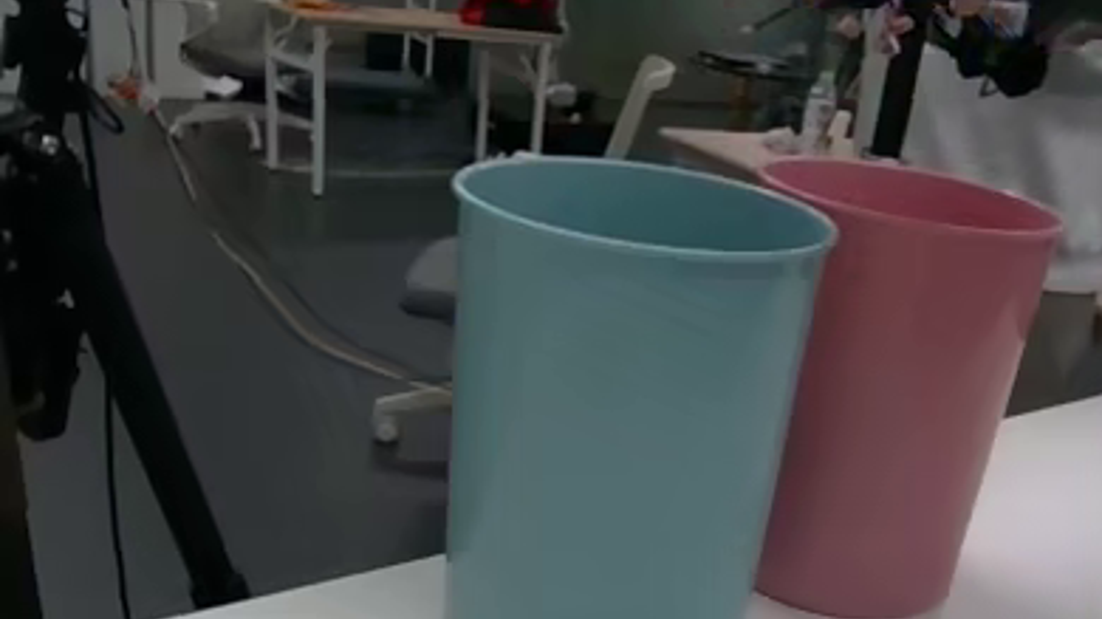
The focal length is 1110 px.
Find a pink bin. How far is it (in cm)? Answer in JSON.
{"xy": [919, 332], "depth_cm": 47.9}
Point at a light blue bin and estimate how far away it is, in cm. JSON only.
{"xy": [623, 394], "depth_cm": 37.9}
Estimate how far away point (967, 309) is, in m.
0.48
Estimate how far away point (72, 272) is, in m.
0.72
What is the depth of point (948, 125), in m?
1.24
